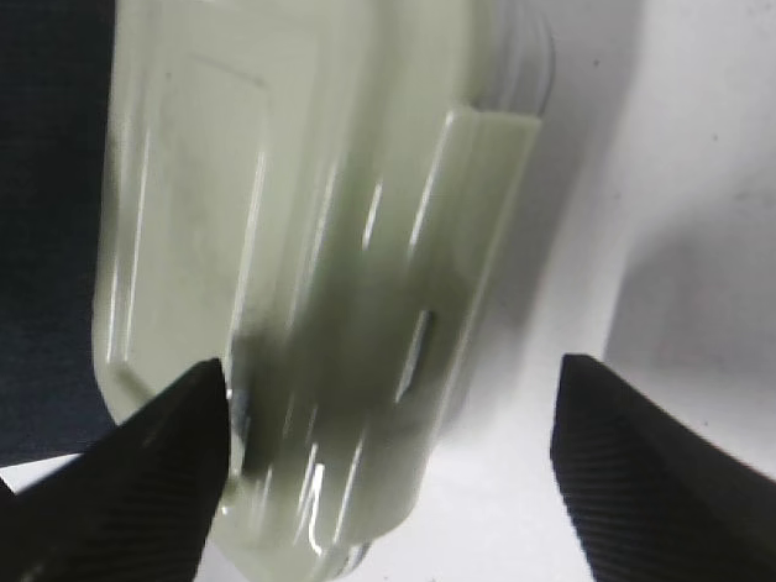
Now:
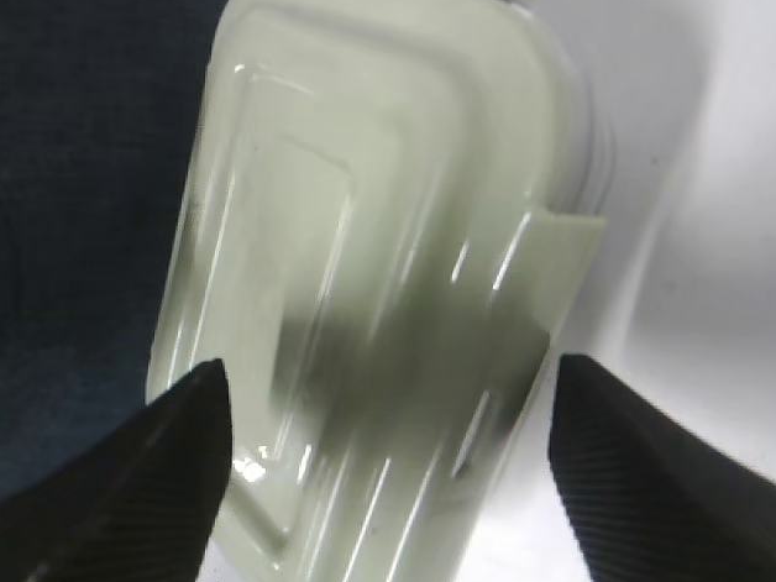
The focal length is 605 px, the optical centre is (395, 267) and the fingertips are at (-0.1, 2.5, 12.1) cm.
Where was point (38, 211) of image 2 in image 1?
out of view
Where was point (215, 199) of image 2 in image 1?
[134, 135]
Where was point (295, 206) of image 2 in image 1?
[216, 133]
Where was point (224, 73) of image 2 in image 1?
out of view
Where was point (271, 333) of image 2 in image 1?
[203, 274]
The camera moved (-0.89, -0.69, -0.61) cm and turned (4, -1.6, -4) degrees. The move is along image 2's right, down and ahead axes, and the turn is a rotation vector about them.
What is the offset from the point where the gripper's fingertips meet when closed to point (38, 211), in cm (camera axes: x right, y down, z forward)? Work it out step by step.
In image 1: out of view, so can't triangulate
Depth ≈ 16.8 cm
Right of the camera = (x - centre x) * depth / focal length = (38 - 395) * 16.8 / 605 = -9.9 cm
Down from the camera = (y - centre y) * depth / focal length = (211 - 267) * 16.8 / 605 = -1.6 cm
Offset = (right, down, depth) - fingertips = (-9.9, -1.6, 16.8) - (-0.1, 2.5, 12.1) = (-9.8, -4.1, 4.7) cm
Would the fingertips close on that exact spot? no
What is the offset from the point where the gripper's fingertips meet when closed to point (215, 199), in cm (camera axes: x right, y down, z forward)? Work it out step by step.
In image 1: (134, 135)
Lens distortion: small
Without the rotation = (134, 135) rotated by (-4, 1.6, 4) degrees = (165, 163)
Disparity in x = 165 - 215 = -50 px
Pixels from centre = 165 - 395 = -230 px
Depth = (focal length * move right - pixels from centre * move ahead) / disparity = (605 * (-0.89) - (-230) * (-0.61)) / (-50) = (-538.45 - 140.3) / (-50) = -678.75 / (-50) = 13.6 cm
Right of the camera = (x - centre x) * depth / focal length = (215 - 395) * 13.6 / 605 = -4.0 cm
Down from the camera = (y - centre y) * depth / focal length = (199 - 267) * 13.6 / 605 = -1.5 cm
Offset = (right, down, depth) - fingertips = (-4.0, -1.5, 13.6) - (-0.1, 2.5, 12.1) = (-3.9, -4.0, 1.5) cm
Would the fingertips close on that exact spot? no
